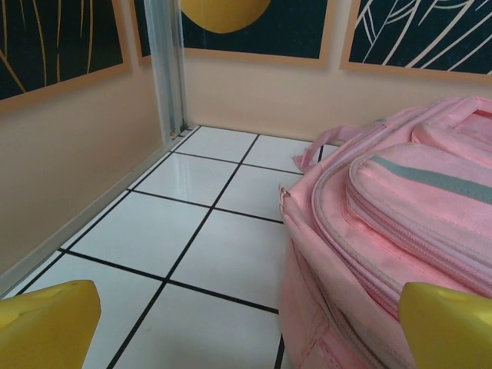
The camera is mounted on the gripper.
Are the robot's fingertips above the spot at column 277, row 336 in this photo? Yes.
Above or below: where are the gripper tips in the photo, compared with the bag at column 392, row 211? The gripper tips appear below the bag at column 392, row 211 in the photo.
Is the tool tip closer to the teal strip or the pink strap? Pretty sure it's the teal strip.
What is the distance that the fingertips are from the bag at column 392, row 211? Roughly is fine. 13 cm in a straight line.
